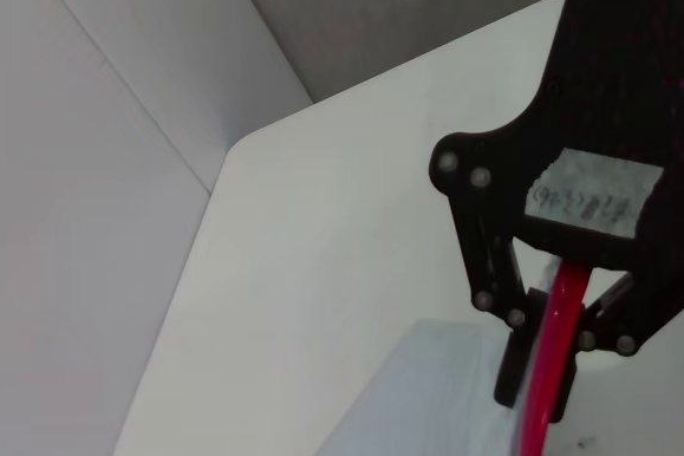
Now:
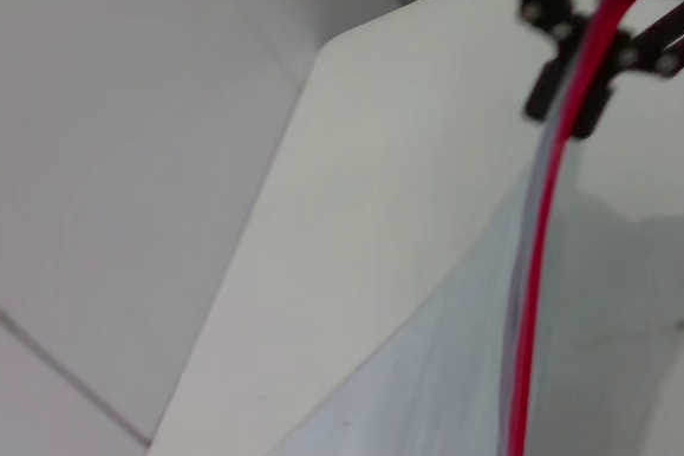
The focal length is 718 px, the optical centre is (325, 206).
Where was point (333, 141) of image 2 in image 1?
[244, 247]
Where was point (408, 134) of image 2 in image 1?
[317, 240]
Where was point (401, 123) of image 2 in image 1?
[310, 228]
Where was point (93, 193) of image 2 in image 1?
out of view
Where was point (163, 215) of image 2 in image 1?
[63, 344]
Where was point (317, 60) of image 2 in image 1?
[227, 161]
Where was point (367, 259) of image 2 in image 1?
[281, 378]
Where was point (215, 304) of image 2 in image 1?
[123, 434]
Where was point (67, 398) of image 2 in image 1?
out of view
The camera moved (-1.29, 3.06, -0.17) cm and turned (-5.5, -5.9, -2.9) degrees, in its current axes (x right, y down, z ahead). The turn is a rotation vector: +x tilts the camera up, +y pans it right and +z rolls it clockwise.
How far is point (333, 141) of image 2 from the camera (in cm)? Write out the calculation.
In image 1: (244, 247)
Lens distortion: small
Without the rotation = (244, 247) rotated by (5.5, 5.9, 2.9) degrees = (318, 176)
Shift in y = 176 - 141 = 35 px
Pixels from centre = 176 - 206 = -30 px
Depth = (focal length * move down - pixels from centre * move ahead) / shift = (718 * 3.06 - (-30) * (-0.17)) / 35 = (2197.08 - 5.1) / 35 = 2191.98 / 35 = 62.6 cm
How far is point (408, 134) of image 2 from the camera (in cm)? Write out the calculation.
In image 1: (317, 240)
Lens distortion: small
Without the rotation = (317, 240) rotated by (5.5, 5.9, 2.9) degrees = (391, 172)
Shift in y = 172 - 134 = 38 px
Pixels from centre = 172 - 206 = -34 px
Depth = (focal length * move down - pixels from centre * move ahead) / shift = (718 * 3.06 - (-34) * (-0.17)) / 38 = (2197.08 - 5.78) / 38 = 2191.3 / 38 = 57.7 cm
